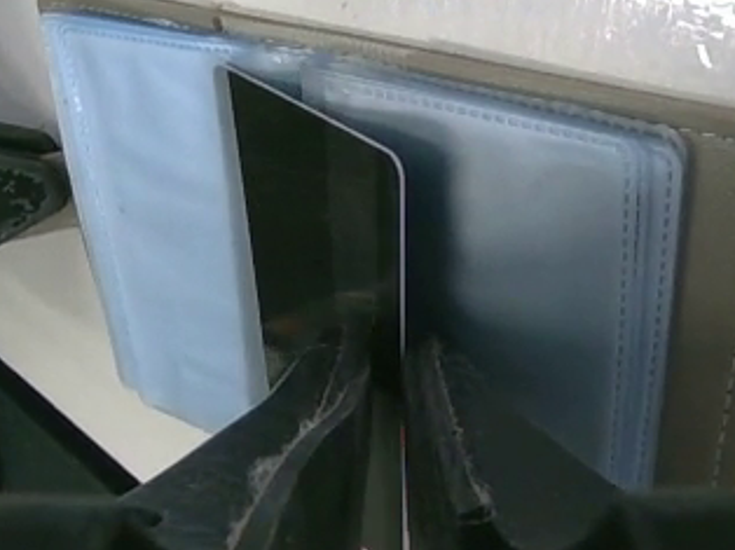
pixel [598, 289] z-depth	4.9 in
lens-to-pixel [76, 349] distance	11.0 in
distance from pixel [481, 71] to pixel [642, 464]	2.4 in
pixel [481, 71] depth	5.2 in
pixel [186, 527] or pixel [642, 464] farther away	Pixel [642, 464]
